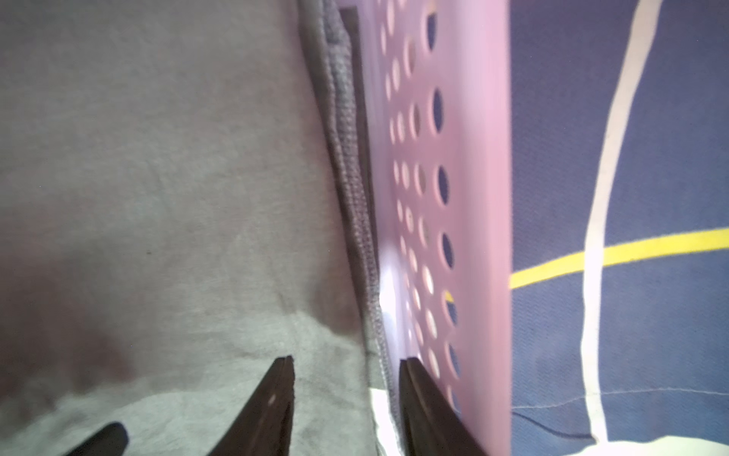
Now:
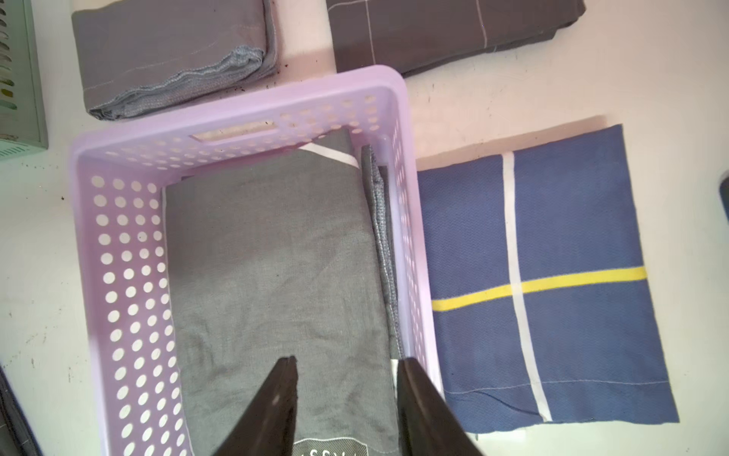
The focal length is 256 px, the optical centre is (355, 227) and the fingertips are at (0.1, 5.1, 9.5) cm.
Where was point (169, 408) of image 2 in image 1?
out of view
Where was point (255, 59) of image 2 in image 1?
out of view
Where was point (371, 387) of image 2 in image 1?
[336, 430]
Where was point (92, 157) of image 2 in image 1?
out of view
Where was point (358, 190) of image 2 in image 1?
[288, 59]
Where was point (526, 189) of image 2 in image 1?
[666, 61]
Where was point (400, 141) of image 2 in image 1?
out of view
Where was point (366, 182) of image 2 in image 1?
[309, 42]
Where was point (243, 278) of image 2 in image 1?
[71, 263]
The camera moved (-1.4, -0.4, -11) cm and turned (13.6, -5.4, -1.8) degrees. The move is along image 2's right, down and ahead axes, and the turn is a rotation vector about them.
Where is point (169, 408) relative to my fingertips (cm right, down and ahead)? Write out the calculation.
In image 1: out of view, so can't triangulate
Depth ≈ 23.7 cm
Right of the camera ≈ -17.3 cm
Down from the camera ≈ 15.7 cm
Offset = (right, down, depth) - fingertips = (-17.3, 15.7, 23.7) - (0.1, 5.1, 9.5) = (-17.4, 10.6, 14.2) cm
Between the fingers? no
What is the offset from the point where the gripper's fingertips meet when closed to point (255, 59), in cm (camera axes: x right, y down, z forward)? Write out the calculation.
In image 1: out of view, so can't triangulate
Depth ≈ 23.5 cm
Right of the camera ≈ -9.1 cm
Down from the camera ≈ -14.5 cm
Offset = (right, down, depth) - fingertips = (-9.1, -14.5, 23.5) - (0.1, 5.1, 9.5) = (-9.2, -19.6, 14.0) cm
Between the fingers? no
